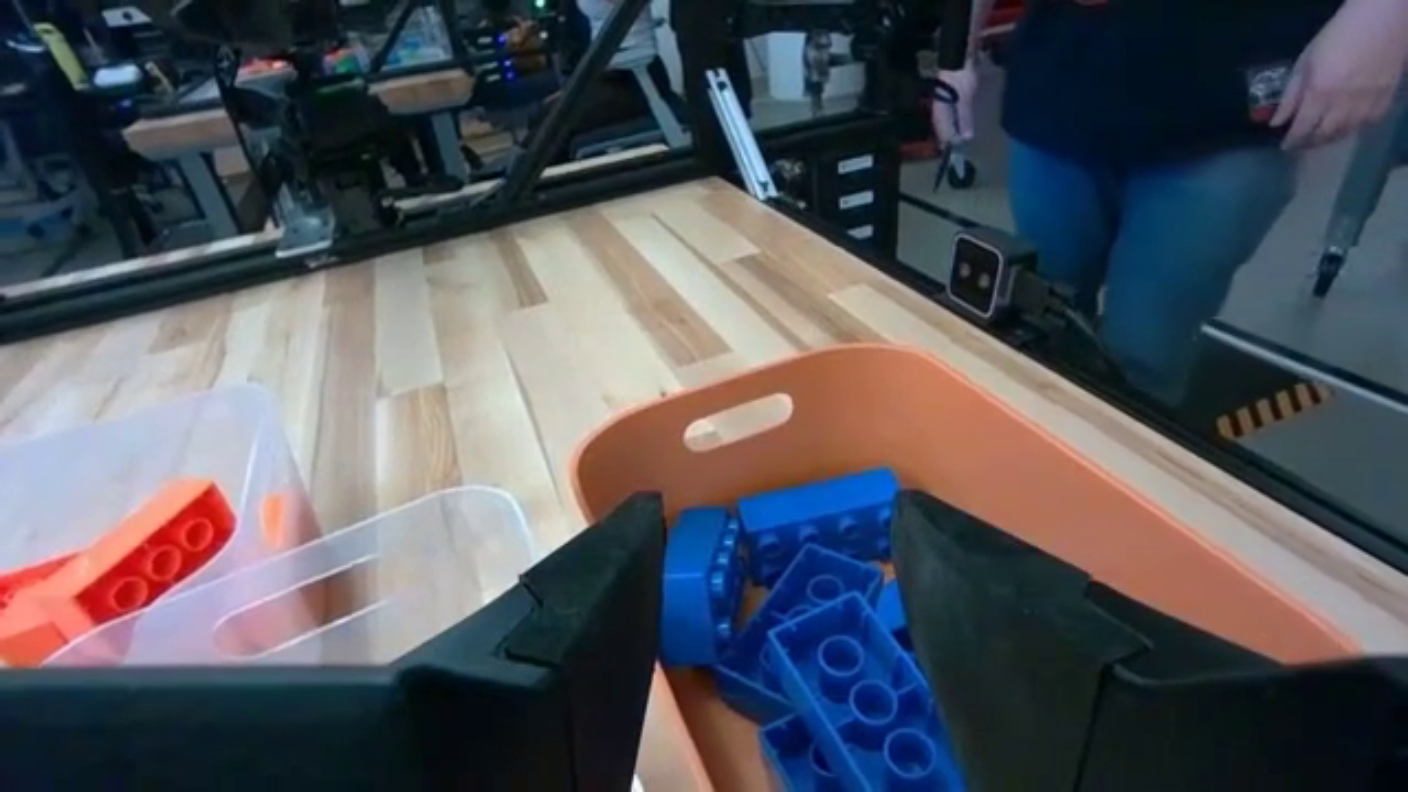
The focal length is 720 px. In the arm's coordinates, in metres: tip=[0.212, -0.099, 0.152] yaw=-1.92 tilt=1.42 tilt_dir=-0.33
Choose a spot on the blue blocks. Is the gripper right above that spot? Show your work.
Blue blocks: pixel (826, 639)
Going straight down, the gripper lands: below the image
Offset right in the image ≈ 0.014 m
Offset up in the image ≈ 0.068 m
Image right, in the arm's axes = (cos(yaw), sin(yaw)) = (cos(-1.92), sin(-1.92)) = (-0.342, -0.940)
Image up, in the arm's axes = (-sin(yaw), cos(yaw)) = (0.940, -0.342)
Move = offset right · image right + offset up · image up = 0.014 · (-0.342, -0.940) + 0.068 · (0.940, -0.342) = (0.059, -0.036) m
Target = tip + move = (0.212, -0.099) + (0.059, -0.036) = (0.271, -0.135) m
Length of the move = √(0.059² + (-0.036)²) = 0.069 m
Lined up (within 0.02 m)? 0.069 ≥ 0.02, so no
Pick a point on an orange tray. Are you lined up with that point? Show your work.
Orange tray: pixel (883, 397)
Going straight down, the gripper lands: below the image
Offset right in the image ≈ 0.051 m
Offset up in the image ≈ 0.167 m
Image right, in the arm's axes = (cos(yaw), sin(yaw)) = (cos(-1.92), sin(-1.92)) = (-0.342, -0.940)
Image up, in the arm's axes = (-sin(yaw), cos(yaw)) = (0.940, -0.342)
Move = offset right · image right + offset up · image up = 0.051 · (-0.342, -0.940) + 0.167 · (0.940, -0.342) = (0.140, -0.105) m
Target = tip + move = (0.212, -0.099) + (0.140, -0.105) = (0.352, -0.204) m
Length of the move = √(0.140² + (-0.105)²) = 0.175 m
Lined up (within 0.02 m)? 0.175 ≥ 0.02, so no
